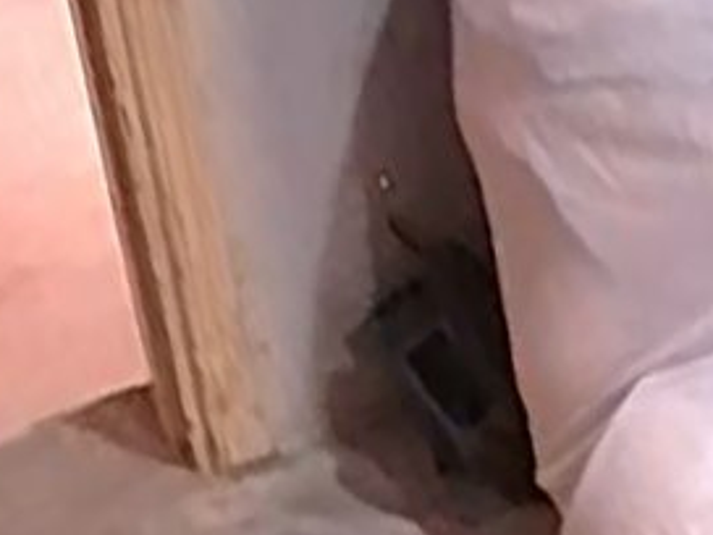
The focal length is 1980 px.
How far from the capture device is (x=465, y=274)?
6.815ft

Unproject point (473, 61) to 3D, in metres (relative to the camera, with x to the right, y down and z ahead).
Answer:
(0.108, -0.190, 1.824)

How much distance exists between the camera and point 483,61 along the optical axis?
5.949 ft

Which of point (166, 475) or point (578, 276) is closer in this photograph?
point (578, 276)

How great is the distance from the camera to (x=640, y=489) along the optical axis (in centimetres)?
155.0

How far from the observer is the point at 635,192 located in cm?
157.6

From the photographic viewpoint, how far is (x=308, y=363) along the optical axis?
221.1cm

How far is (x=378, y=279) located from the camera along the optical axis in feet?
7.23

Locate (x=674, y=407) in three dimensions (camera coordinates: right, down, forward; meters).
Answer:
(0.251, 0.111, 1.548)

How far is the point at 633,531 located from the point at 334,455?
0.72 meters

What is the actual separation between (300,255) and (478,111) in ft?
1.46

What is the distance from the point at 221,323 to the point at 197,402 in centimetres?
12.9

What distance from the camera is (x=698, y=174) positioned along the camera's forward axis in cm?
152.7

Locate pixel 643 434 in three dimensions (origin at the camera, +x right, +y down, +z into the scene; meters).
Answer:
(0.226, 0.132, 1.550)

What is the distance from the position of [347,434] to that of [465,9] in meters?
0.60

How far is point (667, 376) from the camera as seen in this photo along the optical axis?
154.6 cm

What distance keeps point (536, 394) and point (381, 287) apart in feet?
1.70

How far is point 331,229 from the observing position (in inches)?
86.53

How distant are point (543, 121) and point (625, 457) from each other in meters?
0.34
